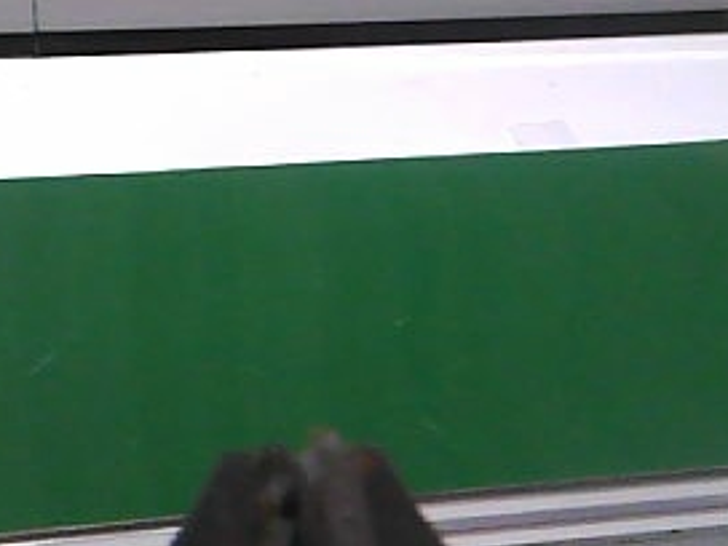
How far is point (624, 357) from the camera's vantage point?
1.268 feet

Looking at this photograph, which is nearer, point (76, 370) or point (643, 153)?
point (76, 370)

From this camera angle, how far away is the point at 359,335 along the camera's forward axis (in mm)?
384

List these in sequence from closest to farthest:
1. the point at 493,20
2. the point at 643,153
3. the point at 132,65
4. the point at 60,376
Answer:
the point at 60,376 < the point at 643,153 < the point at 132,65 < the point at 493,20

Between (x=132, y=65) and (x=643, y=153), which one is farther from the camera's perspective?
(x=132, y=65)

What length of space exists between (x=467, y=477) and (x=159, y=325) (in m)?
0.100

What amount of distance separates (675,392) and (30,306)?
187 mm

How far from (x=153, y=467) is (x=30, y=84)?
1.015ft

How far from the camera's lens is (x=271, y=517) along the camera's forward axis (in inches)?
4.04

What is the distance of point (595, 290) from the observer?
41.0cm

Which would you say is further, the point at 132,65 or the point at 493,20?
the point at 493,20

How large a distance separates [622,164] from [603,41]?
0.222 meters

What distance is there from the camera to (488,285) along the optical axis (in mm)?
407

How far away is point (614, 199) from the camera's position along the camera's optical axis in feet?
1.474

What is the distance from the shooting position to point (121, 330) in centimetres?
37.6

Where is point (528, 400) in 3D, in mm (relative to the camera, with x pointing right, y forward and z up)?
(46, 369, -35)

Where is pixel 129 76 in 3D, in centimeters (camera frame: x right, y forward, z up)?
(-11.0, 60.9, 9.3)

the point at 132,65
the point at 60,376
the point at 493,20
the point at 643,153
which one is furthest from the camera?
the point at 493,20

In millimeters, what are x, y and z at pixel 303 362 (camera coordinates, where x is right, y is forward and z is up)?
(-17, 372, -25)

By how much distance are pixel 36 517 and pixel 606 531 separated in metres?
0.150

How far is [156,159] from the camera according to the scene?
0.559 metres

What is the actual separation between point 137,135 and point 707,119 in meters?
0.265

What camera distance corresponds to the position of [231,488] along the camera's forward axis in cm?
10.8
